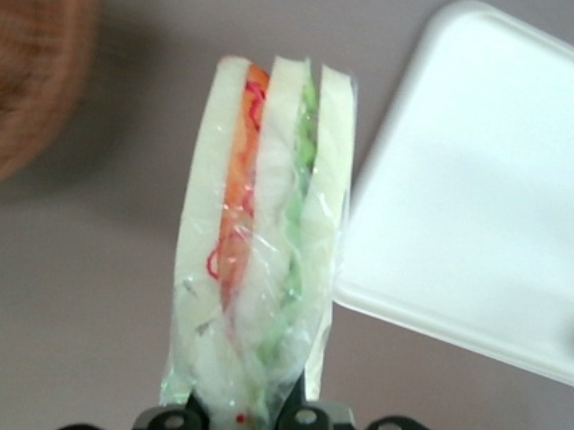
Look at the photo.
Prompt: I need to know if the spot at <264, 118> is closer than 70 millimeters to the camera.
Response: no

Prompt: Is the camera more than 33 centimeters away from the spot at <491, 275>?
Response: yes

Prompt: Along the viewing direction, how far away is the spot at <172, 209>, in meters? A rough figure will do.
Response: roughly 0.43 meters

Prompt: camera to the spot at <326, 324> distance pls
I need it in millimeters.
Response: roughly 143 millimeters

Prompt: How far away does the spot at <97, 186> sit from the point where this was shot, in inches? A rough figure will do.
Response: roughly 17 inches

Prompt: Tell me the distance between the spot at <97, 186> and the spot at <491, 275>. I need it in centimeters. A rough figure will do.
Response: roughly 34 centimeters

